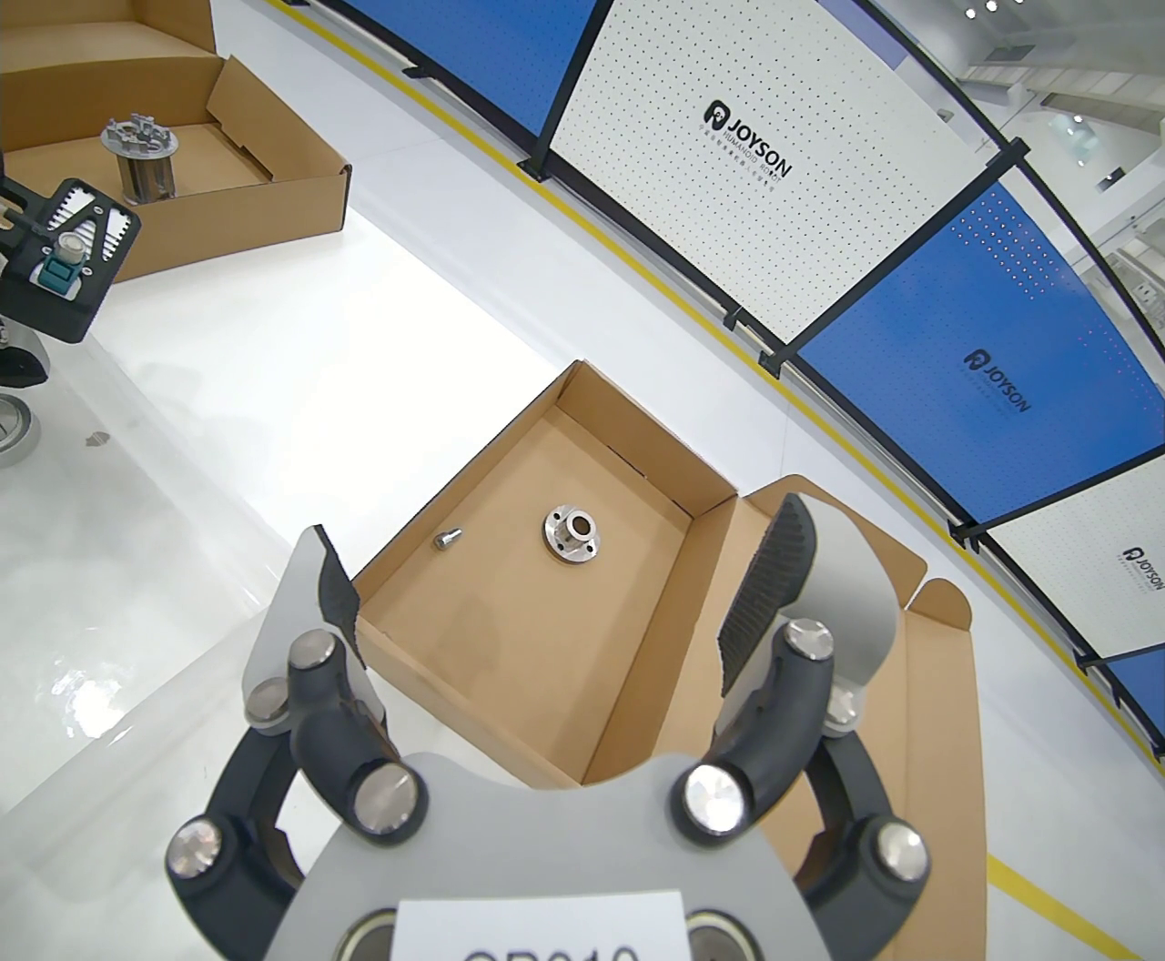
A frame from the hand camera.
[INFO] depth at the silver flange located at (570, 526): 14.9 in.
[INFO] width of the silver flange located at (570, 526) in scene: 1.9 in.
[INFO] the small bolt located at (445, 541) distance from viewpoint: 13.1 in.
